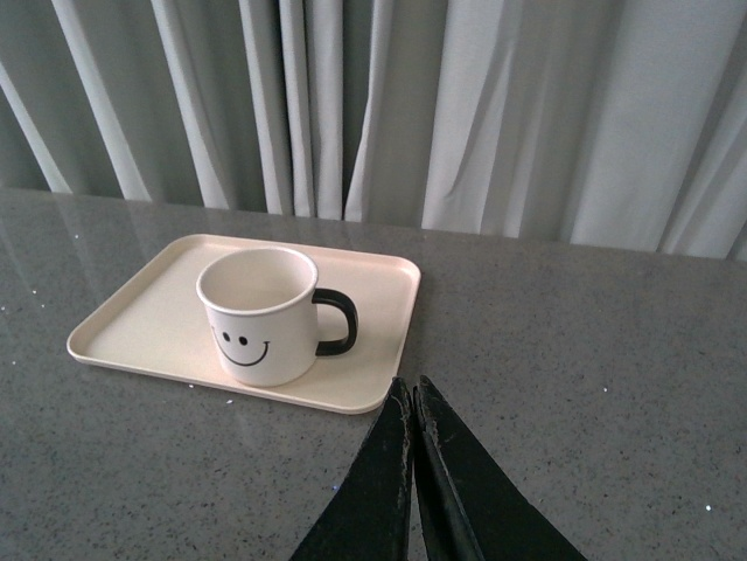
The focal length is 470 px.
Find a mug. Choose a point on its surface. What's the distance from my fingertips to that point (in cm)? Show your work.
Where the fingertips would meet: at (410, 390), depth ≈ 10.0 cm
Mug: at (260, 295), depth ≈ 42.0 cm
Forward = object depth - fingertip depth = 42.0 - 10.0 = 32.0 cm
Right of the fingertips ≈ -11.0 cm
Down from the fingertips ≈ -1.4 cm
Total distance = √(forward² + right² + down²) = √(32.0² + (-11.0)² + (-1.4)²) = 33.9 cm
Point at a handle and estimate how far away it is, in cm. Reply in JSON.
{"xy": [328, 297], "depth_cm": 37.2}
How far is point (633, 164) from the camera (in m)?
0.506
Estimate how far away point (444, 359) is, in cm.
41.9
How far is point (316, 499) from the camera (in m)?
0.310
